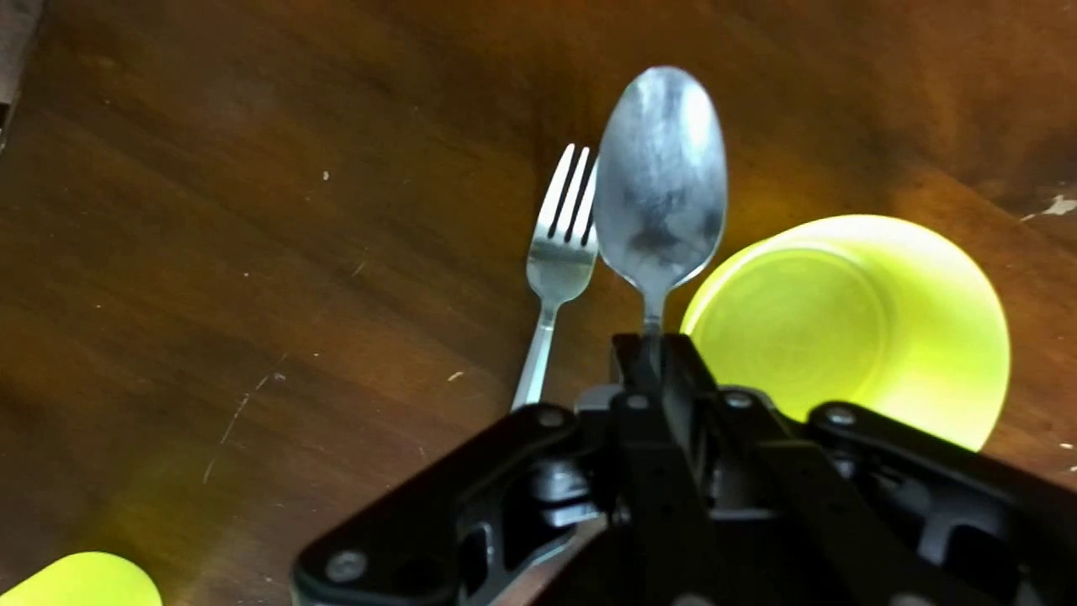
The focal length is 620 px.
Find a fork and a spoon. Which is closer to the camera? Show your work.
Fork: at (559, 269), depth ≈ 25.7 cm
Spoon: at (665, 178), depth ≈ 15.6 cm
Compare the depths: 15.6 < 25.7
Answer: spoon
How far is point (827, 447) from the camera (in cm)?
11.5
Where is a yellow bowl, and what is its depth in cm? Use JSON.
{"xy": [951, 337], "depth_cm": 24.4}
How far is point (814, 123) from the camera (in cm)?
24.7
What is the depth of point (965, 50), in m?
0.241
